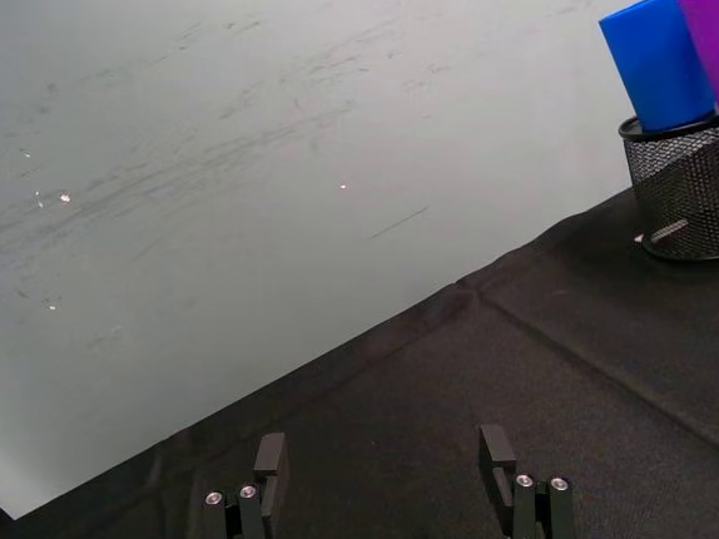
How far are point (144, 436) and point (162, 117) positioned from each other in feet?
1.48

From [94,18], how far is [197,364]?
454 millimetres

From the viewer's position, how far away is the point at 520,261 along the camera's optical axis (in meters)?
0.44

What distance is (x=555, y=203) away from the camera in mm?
833

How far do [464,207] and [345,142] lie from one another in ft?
0.73

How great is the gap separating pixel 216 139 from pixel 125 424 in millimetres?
419

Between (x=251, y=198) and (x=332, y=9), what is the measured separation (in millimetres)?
265

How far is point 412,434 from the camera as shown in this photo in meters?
0.32

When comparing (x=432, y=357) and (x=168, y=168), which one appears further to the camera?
(x=168, y=168)

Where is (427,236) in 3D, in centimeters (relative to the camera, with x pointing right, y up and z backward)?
(10.6, 5.2, -76.8)

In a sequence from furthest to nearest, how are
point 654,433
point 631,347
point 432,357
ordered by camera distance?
1. point 432,357
2. point 631,347
3. point 654,433

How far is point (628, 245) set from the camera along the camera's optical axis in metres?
0.40

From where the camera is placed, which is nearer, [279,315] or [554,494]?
[554,494]

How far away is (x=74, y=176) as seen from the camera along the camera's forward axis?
1.909 ft

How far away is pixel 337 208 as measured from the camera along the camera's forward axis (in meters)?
0.70

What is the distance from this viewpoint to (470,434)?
29.9 centimetres

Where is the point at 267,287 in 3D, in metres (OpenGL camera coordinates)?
(-0.131, -0.026, -0.708)

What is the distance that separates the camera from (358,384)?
0.38 m

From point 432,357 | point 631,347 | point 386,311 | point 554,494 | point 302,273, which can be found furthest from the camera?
point 386,311

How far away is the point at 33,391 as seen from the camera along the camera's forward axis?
647 mm

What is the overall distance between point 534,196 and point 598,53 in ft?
0.80

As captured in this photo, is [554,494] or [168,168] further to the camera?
[168,168]

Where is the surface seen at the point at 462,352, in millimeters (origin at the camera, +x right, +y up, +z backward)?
(76, -61, -365)
